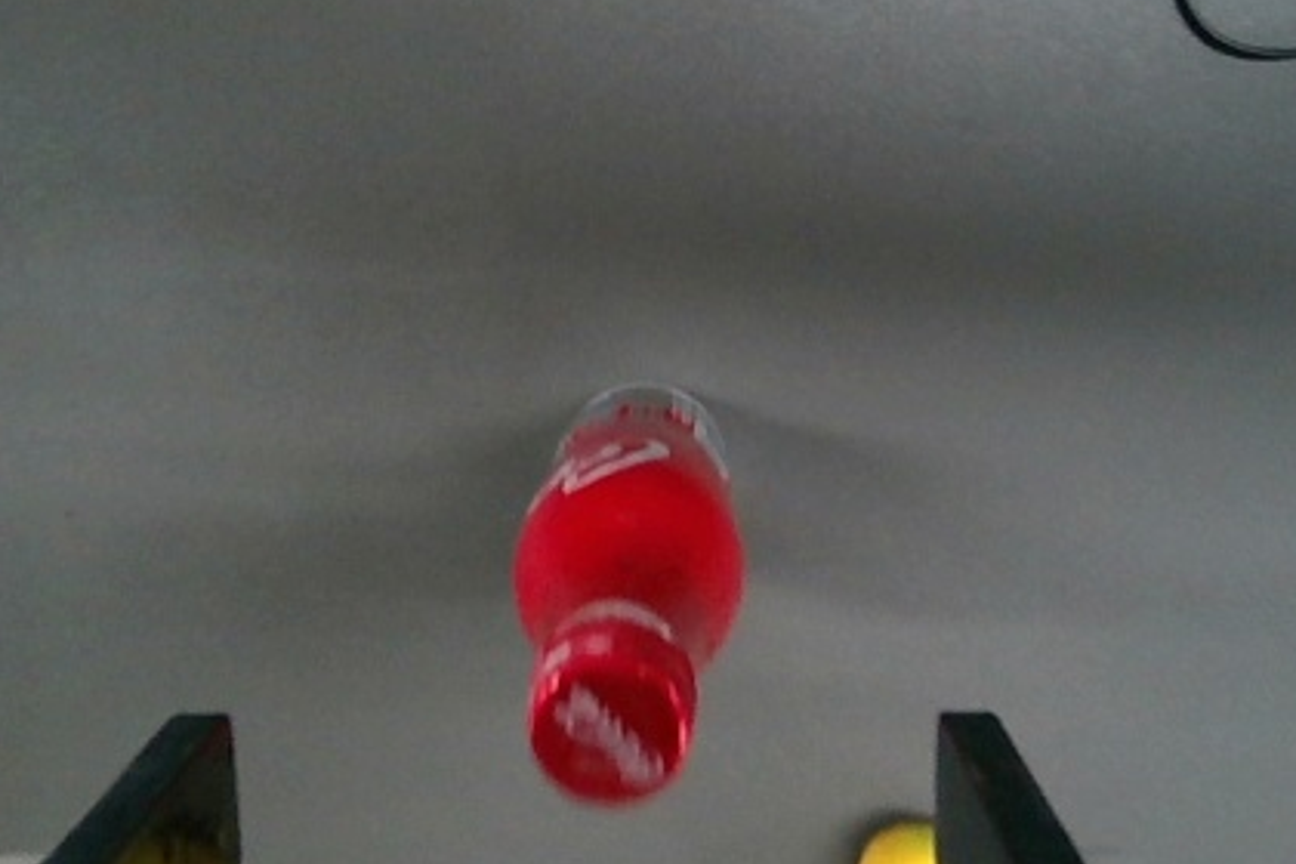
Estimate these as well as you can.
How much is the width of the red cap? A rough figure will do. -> about 3 centimetres
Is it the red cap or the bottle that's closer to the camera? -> the red cap
